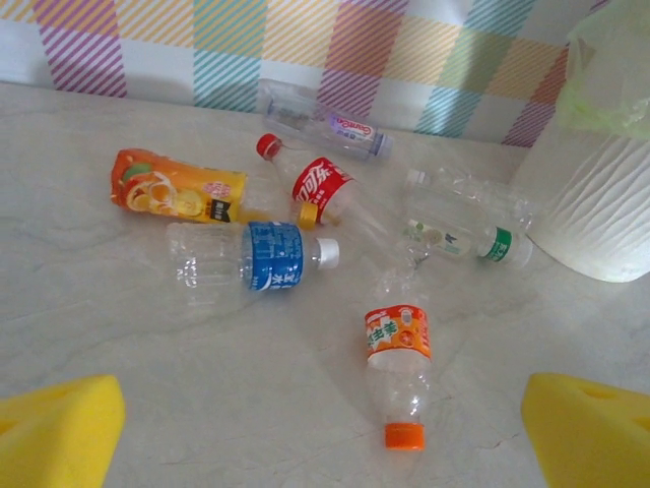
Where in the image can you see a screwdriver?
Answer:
screwdriver not found
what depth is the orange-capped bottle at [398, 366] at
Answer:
about 32.0 centimetres
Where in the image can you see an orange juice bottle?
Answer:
[179, 187]
